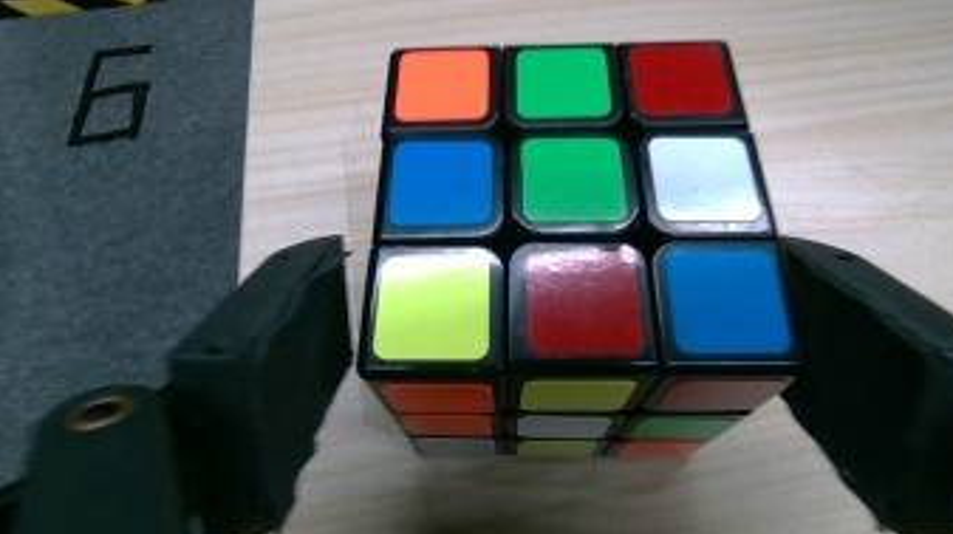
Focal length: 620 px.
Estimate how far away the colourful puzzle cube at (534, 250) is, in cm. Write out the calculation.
True size ≈ 4.9 cm
Edges: (374, 250), (776, 250)
Size in pixels = 776 − 374 = 402 px
Depth = focal length × true size / size in pixels = 620 × 4.9 / 402 = 7.6 cm
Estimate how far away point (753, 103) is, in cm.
16.7
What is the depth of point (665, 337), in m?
0.08
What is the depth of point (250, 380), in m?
0.06
